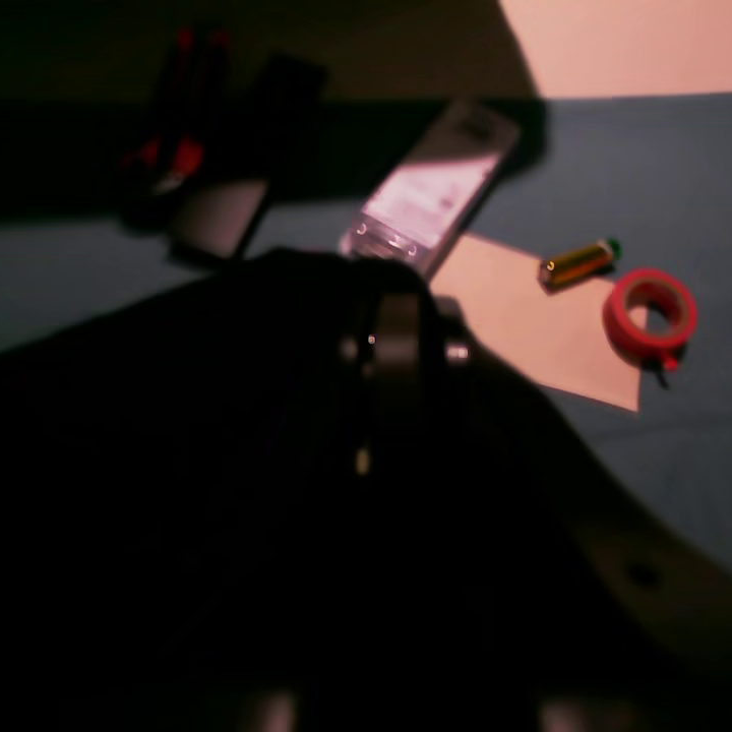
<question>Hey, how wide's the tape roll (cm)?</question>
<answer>4.5 cm</answer>
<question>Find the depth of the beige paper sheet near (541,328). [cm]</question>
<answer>29.1 cm</answer>
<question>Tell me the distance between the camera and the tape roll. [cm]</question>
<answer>29.6 cm</answer>
